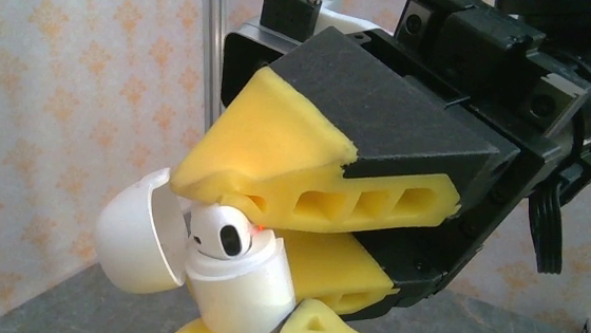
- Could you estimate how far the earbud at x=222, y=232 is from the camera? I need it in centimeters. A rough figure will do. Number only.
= 8
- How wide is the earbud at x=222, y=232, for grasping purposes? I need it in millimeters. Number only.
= 12
